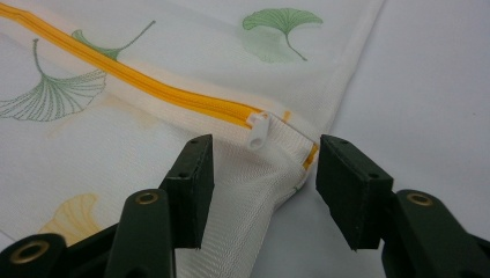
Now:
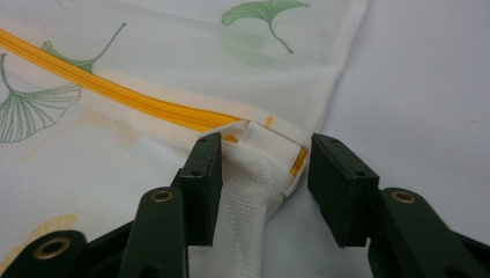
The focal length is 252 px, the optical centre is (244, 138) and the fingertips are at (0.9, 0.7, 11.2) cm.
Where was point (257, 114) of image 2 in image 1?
[274, 106]
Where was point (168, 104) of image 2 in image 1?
[187, 93]
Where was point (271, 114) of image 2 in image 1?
[287, 108]
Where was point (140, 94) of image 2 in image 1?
[160, 83]
